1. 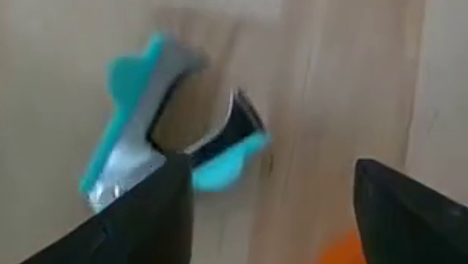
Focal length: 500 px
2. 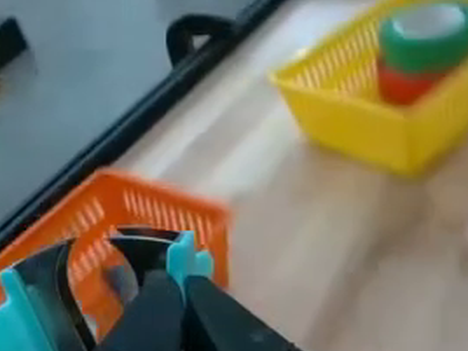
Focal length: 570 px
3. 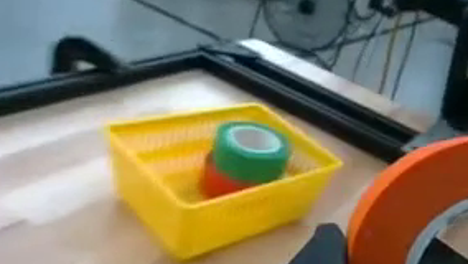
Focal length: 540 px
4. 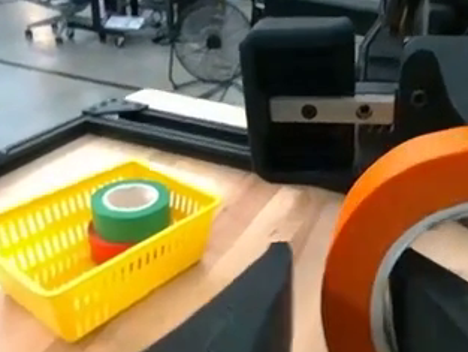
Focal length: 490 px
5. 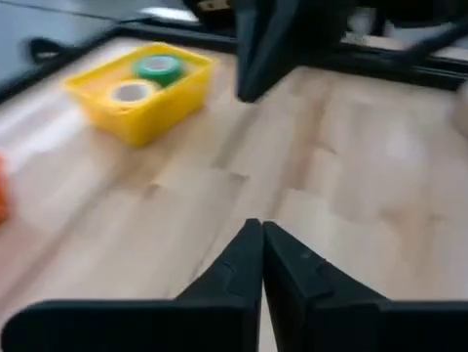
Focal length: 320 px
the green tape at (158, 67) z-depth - 0.399 m.
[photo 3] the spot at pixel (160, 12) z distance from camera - 3.559 m.
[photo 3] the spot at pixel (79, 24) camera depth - 3.098 m.
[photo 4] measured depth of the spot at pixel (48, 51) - 3.969 m.
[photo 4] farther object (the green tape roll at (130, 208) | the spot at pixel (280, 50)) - The green tape roll at (130, 208).
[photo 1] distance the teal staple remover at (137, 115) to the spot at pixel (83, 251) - 0.074 m.
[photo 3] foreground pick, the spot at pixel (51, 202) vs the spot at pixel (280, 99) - The spot at pixel (51, 202).
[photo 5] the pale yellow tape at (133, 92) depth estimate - 0.361 m.
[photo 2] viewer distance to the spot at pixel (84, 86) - 2.643 m.
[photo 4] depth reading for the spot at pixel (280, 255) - 0.099 m.
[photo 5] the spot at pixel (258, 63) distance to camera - 0.179 m.
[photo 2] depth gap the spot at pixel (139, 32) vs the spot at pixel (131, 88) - 0.478 m.
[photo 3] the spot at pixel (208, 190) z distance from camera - 0.442 m.
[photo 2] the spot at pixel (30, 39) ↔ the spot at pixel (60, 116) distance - 1.136 m.
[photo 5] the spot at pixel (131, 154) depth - 0.358 m.
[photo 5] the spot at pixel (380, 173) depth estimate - 0.334 m.
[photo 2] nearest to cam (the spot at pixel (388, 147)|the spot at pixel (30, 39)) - The spot at pixel (388, 147).
